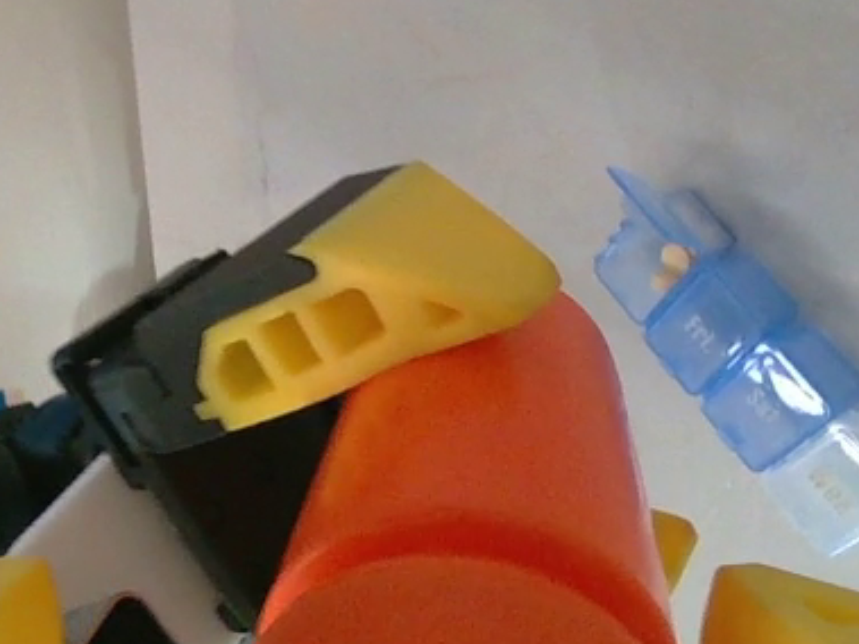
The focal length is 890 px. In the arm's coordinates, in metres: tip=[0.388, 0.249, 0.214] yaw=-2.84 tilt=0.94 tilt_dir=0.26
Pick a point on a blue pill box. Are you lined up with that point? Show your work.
Blue pill box: pixel (760, 384)
Where the gripper would land if lowered straight down: (382, 602)
Gap right in the image ≈ -0.061 m (measured parallel to the ground, though from here the point appears right of the landing spot)
Gap up in the image ≈ -0.067 m (measured parallel to the ground, though from here the point appears above the landing spot)
Image right, in the arm's axes = (cos(yaw), sin(yaw)) = (cos(-2.84), sin(-2.84)) = (-0.955, -0.297)
Image up, in the arm's axes = (-sin(yaw), cos(yaw)) = (0.297, -0.955)
Move = gap right × image right + gap up × image up = -0.061 × (-0.955, -0.297) + (-0.067) × (0.297, -0.955) = (0.038, 0.082) m
New position = tip + move = (0.388, 0.249) + (0.038, 0.082) = (0.426, 0.331) m
Length of the move = √(0.038² + 0.082²) = 0.090 m
Lined up (within 0.02 m)? 0.090 ≥ 0.02, so no
